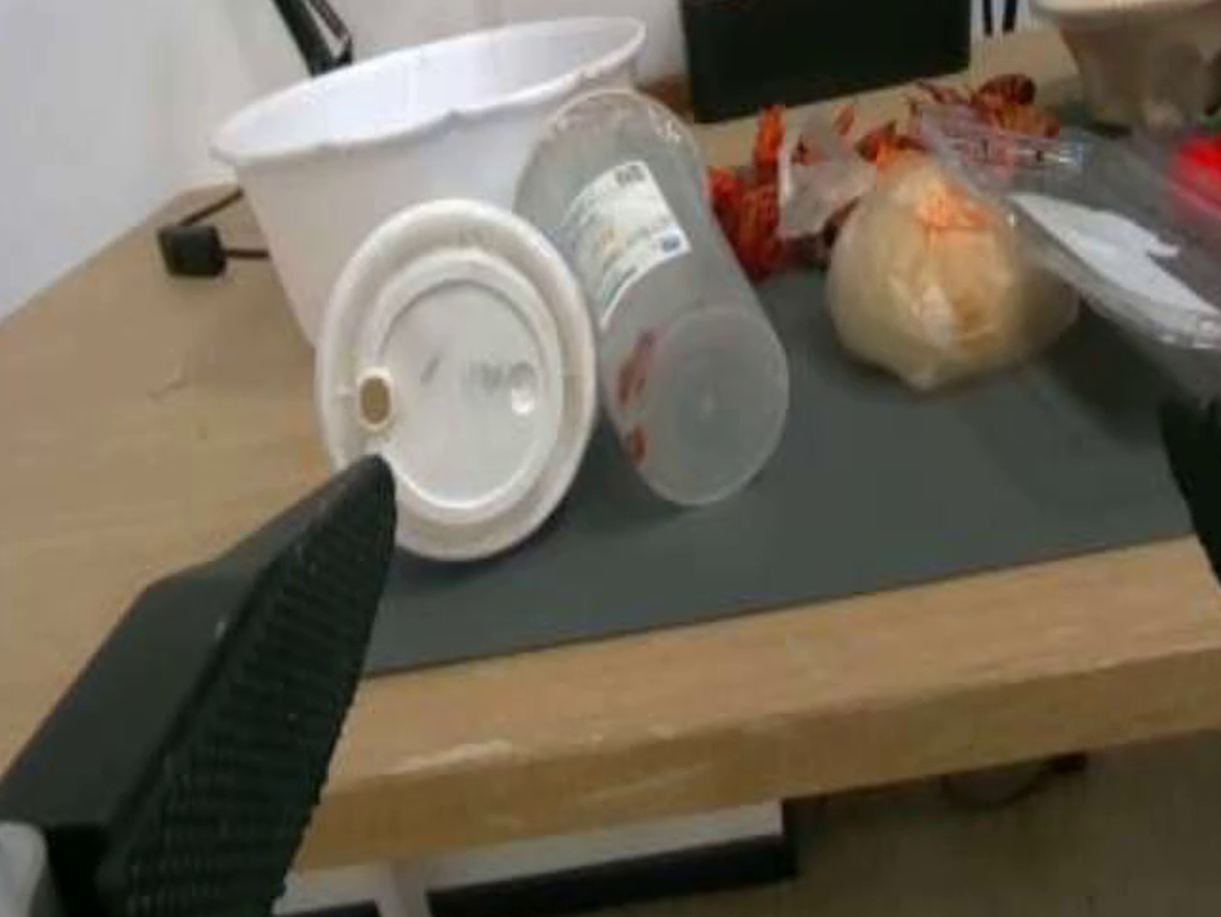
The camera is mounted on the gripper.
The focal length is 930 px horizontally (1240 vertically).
[request] How wide do my fingers need to spread to hold the white lid located at (457, 375)? Measure in cm. Reply in plain English.
[reply] About 8.7 cm, judging by the image.
[request] Camera distance of the white lid located at (457, 375)? Measure in cm. Reply in plain English.
[reply] 29.1 cm or so.
